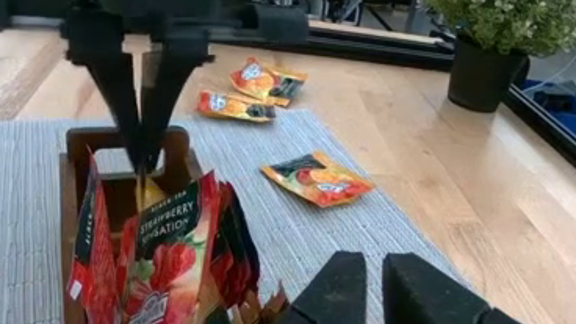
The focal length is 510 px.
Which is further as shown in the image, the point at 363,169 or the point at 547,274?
the point at 363,169

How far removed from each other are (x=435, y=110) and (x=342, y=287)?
54.7 centimetres

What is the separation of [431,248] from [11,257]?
0.266 metres

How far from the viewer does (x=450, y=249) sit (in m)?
0.361

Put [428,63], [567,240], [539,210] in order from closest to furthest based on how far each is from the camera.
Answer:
[567,240] < [539,210] < [428,63]

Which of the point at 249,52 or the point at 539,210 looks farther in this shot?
the point at 249,52

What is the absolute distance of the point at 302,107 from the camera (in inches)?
21.22

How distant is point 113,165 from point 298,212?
5.28 inches

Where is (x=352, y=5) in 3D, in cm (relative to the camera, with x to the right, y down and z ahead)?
(26.6, -63.0, 206.5)

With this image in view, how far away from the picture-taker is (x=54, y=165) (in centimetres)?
38.3

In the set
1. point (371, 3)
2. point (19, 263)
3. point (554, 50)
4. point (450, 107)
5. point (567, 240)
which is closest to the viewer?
point (19, 263)

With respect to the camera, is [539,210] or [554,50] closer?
[539,210]

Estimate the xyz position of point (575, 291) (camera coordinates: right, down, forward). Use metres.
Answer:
(0.202, 0.091, 0.340)

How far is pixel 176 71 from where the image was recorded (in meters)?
0.271

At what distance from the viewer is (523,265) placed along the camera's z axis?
0.357m

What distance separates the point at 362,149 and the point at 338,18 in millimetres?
1717

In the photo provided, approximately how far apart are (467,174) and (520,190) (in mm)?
51

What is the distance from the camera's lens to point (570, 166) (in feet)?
1.702

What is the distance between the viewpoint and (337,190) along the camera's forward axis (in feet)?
1.303

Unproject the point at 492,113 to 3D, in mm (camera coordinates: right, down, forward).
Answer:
(253, -60, 616)

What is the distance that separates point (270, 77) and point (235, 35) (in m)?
0.281

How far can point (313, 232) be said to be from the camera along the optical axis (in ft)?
1.171

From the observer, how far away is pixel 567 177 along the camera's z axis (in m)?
0.495
